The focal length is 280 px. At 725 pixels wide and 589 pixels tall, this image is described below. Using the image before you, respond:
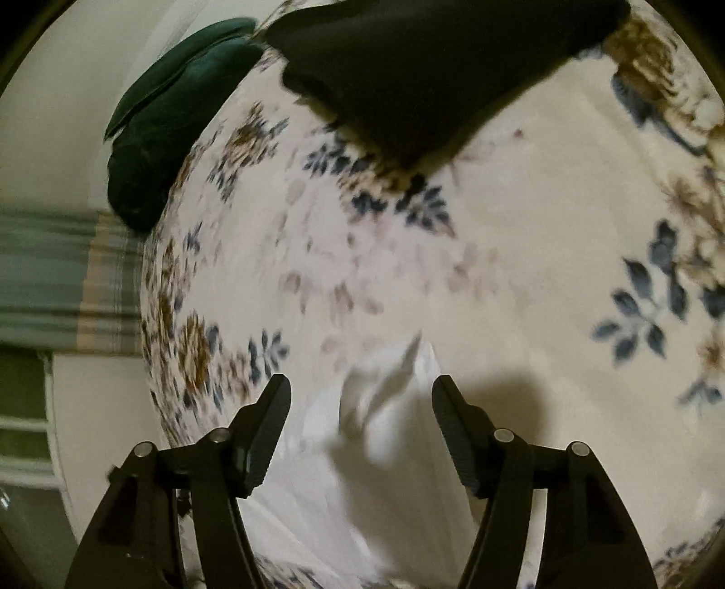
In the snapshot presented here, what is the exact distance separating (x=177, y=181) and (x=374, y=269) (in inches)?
38.99

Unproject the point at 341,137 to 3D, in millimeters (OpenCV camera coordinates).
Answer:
(-21, -201, 289)

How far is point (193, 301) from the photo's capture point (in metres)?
0.515

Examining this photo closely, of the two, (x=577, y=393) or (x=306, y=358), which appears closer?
(x=577, y=393)

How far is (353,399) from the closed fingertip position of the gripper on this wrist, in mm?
122

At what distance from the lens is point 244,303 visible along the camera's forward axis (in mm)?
374

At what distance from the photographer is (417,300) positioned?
21.8 centimetres

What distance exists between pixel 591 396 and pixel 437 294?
141mm

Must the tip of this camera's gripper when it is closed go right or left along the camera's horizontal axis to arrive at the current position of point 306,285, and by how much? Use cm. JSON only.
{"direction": "left", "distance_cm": 5.7}

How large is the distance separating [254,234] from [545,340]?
0.375m

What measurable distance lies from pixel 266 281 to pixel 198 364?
0.913 ft

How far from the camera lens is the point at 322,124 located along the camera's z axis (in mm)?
314

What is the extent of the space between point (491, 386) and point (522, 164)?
0.169 metres

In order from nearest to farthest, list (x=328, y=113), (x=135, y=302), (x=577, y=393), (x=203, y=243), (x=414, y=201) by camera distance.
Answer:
(x=577, y=393)
(x=414, y=201)
(x=328, y=113)
(x=203, y=243)
(x=135, y=302)

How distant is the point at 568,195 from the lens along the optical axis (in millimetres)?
147

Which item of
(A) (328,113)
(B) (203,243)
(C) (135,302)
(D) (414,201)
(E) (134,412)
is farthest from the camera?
(C) (135,302)

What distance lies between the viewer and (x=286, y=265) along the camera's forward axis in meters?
0.320

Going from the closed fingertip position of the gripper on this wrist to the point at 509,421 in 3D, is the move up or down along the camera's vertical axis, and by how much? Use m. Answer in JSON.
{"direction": "down", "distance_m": 0.045}

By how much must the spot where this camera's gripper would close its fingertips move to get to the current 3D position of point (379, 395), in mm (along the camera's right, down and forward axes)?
(16, 38, 96)

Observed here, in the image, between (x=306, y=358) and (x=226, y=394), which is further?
(x=226, y=394)

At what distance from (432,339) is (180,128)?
1.043 metres

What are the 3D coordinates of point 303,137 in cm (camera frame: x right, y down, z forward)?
(-7.8, -23.6, 33.5)

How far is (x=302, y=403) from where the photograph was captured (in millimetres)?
283

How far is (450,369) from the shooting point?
0.196 metres

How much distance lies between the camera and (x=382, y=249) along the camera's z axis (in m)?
0.242

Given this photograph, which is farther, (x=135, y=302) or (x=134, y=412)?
(x=135, y=302)

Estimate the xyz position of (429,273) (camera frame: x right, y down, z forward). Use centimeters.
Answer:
(5.5, -2.5, 21.4)
